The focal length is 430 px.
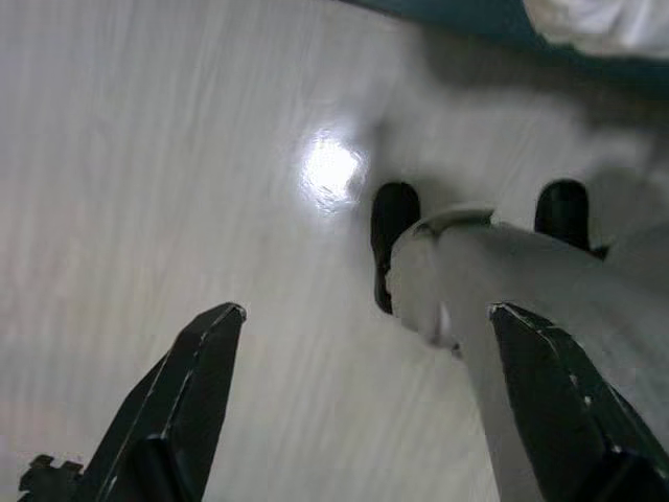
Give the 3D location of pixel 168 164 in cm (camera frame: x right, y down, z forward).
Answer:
(-23.7, -12.0, 60.7)

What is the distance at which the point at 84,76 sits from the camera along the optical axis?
0.582 metres

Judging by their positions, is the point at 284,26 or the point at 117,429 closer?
the point at 117,429

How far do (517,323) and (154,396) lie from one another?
0.265 ft

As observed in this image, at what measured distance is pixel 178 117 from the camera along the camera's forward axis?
588mm

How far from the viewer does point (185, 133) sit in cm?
59.3

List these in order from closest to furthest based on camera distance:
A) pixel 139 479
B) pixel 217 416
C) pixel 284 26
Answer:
pixel 139 479 → pixel 217 416 → pixel 284 26

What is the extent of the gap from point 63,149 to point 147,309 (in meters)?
0.259

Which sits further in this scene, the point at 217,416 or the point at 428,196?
the point at 428,196

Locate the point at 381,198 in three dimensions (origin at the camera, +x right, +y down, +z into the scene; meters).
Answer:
(0.060, -0.071, 0.591)

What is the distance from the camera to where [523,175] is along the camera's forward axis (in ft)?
1.918

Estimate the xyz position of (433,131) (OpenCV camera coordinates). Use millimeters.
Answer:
(130, -160, 579)

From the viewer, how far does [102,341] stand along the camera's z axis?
0.674m

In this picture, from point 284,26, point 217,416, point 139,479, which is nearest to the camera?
point 139,479

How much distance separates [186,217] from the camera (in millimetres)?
623

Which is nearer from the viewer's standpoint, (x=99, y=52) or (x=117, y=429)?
(x=117, y=429)

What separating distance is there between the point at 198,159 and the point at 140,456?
1.911 feet

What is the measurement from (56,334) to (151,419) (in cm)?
74.2

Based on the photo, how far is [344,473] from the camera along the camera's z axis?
0.697 m

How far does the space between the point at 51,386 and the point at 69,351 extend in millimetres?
70

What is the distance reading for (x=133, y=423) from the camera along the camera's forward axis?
2.75 inches

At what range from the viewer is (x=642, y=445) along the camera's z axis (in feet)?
0.220
